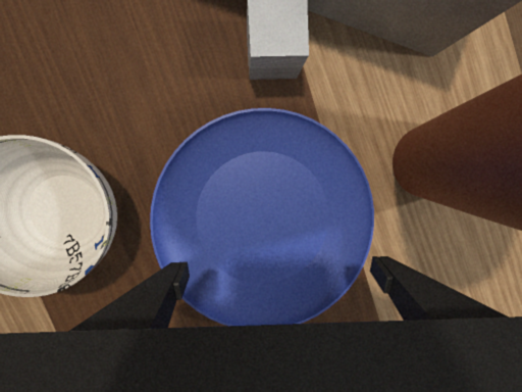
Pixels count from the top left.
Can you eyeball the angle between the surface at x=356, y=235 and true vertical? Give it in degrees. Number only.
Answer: 52
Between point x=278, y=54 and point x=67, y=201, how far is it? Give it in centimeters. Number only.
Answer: 16.1
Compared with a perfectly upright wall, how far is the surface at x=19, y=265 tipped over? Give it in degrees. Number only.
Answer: 33
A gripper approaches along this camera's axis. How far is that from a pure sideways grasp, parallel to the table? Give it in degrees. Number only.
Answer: 84
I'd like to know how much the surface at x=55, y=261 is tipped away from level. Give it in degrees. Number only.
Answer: 44
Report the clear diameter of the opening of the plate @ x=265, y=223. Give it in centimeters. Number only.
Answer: 13.9
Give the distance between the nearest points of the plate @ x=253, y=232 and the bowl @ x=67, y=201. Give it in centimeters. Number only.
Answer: 1.8
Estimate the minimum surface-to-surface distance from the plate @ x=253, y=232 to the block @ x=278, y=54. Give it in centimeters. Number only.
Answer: 2.4
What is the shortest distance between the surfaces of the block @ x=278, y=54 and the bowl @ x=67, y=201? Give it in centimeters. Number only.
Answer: 10.6
